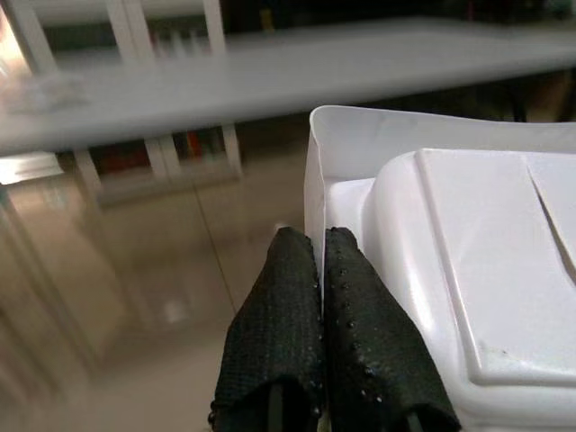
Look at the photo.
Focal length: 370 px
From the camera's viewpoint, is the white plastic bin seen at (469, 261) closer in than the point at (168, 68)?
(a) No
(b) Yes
b

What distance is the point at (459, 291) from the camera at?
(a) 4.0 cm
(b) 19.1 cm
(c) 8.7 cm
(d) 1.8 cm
c

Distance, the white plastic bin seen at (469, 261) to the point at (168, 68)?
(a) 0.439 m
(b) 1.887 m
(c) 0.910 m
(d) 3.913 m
c

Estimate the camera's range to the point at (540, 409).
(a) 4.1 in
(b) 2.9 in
b

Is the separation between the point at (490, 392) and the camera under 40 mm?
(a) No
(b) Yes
a

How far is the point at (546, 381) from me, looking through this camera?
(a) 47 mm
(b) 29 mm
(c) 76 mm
c

